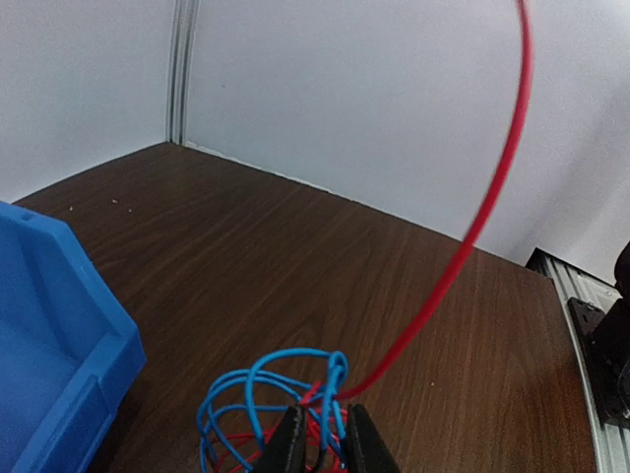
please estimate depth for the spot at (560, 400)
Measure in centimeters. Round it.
23 centimeters

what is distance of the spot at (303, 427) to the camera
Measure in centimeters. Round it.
8 centimeters

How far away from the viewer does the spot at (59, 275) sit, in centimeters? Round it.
13 centimeters

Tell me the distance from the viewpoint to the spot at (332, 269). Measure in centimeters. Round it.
33 centimeters

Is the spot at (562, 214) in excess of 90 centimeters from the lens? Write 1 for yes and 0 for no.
0

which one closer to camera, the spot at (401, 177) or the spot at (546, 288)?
The spot at (546, 288)

